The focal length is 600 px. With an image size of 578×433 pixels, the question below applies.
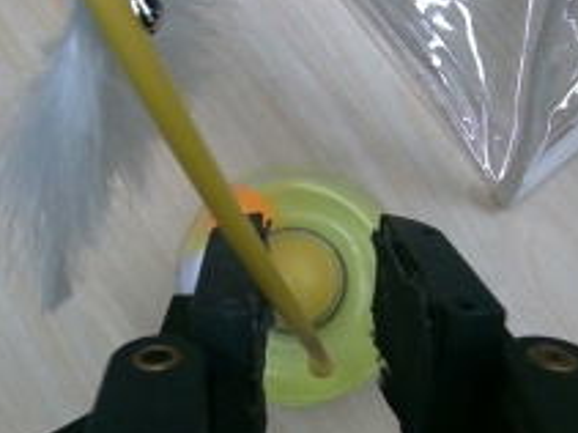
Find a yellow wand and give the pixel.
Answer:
[146,83]

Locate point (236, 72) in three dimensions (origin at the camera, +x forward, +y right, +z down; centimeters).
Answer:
(27.9, -2.4, -6.7)

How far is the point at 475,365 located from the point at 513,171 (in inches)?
8.74

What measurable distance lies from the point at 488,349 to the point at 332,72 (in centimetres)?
22.4

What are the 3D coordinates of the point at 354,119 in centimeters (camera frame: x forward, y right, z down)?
(28.1, 3.1, -4.5)

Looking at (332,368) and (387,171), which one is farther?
(387,171)

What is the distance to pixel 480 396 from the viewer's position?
78 millimetres

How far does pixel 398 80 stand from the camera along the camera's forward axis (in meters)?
0.287

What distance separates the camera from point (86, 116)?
0.862 ft

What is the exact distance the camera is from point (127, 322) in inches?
10.03

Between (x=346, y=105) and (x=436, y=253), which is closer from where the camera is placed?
(x=436, y=253)

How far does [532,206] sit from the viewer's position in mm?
282

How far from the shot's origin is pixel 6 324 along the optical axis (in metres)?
0.250

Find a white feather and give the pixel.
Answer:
(61, 165)

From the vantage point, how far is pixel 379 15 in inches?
11.43

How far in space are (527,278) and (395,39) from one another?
12.8 centimetres

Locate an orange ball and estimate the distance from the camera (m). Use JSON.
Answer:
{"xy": [313, 272], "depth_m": 0.202}

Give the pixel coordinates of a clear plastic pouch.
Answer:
(571, 23)

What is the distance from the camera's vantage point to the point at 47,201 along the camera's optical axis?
261mm

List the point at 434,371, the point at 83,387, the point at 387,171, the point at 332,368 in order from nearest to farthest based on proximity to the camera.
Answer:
1. the point at 434,371
2. the point at 332,368
3. the point at 83,387
4. the point at 387,171
